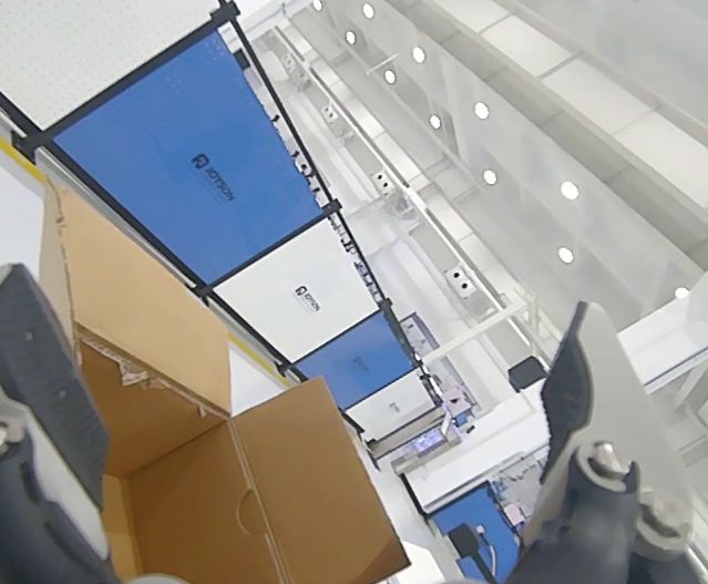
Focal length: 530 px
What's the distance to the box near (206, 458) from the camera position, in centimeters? 60.8 cm.
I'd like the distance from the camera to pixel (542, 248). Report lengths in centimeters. 1057.6 cm.
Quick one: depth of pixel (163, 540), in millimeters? 578 mm.
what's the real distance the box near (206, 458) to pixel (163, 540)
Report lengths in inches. 3.9 in.
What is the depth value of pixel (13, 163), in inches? 85.3 in.
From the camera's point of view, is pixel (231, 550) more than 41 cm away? Yes.
